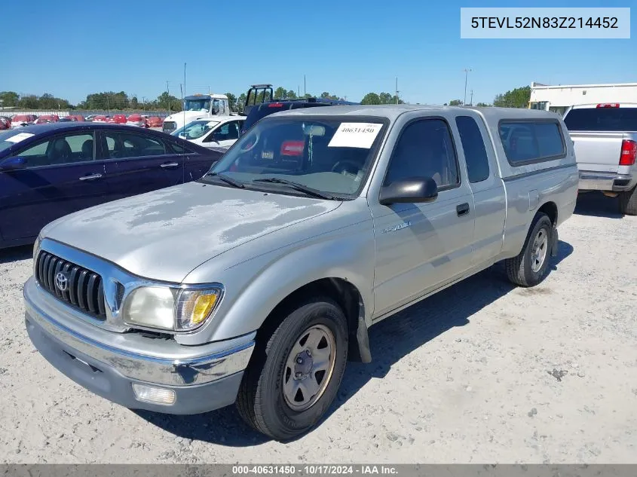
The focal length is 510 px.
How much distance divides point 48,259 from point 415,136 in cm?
255

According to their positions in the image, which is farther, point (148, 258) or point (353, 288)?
point (353, 288)

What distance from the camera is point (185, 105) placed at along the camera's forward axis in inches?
927

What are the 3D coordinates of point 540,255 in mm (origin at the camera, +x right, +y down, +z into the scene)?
(2428, 182, 5562)

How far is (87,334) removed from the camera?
254cm

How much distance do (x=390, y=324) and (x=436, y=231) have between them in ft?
3.88

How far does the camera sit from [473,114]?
4414 mm

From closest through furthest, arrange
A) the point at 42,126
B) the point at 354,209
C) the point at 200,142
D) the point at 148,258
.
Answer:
the point at 148,258 → the point at 354,209 → the point at 42,126 → the point at 200,142

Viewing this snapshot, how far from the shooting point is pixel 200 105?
73.7 feet

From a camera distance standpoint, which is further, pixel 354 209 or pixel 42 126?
pixel 42 126

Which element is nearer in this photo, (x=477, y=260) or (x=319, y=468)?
(x=319, y=468)

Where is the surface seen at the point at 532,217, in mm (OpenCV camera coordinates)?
(2138, -211, 5070)

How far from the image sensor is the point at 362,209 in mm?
3141

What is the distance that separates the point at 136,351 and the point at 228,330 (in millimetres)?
433

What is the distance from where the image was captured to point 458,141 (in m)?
4.07

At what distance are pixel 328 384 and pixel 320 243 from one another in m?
0.90

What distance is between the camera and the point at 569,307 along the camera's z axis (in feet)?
16.2

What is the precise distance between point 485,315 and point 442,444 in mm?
2061

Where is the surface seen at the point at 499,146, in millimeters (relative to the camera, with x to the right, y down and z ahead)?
(1620, -824, 4547)

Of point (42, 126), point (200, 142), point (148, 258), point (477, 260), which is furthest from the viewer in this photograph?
point (200, 142)

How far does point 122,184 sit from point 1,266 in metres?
1.70

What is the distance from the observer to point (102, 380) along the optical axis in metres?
2.51

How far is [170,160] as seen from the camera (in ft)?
23.7
